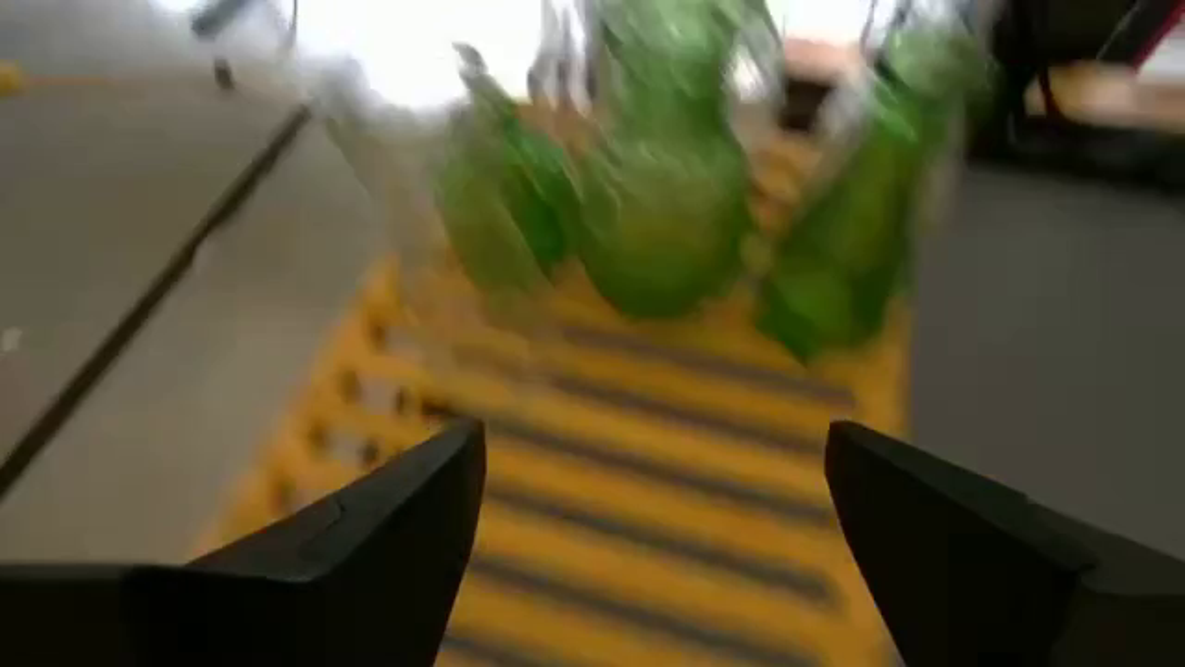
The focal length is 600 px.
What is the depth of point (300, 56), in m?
2.16
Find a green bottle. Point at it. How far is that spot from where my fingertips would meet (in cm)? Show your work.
Where the fingertips would meet: pixel (653, 445), depth ≈ 11.0 cm
Green bottle: pixel (663, 223), depth ≈ 22.4 cm
Forward = object depth - fingertip depth = 22.4 - 11.0 = 11.4 cm
Right of the fingertips ≈ 1.4 cm
Down from the fingertips ≈ -6.3 cm
Distance = √(forward² + right² + down²) = √(11.4² + 1.4² + (-6.3)²) = 13.1 cm
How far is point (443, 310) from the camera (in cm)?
28.3
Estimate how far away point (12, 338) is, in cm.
153.1
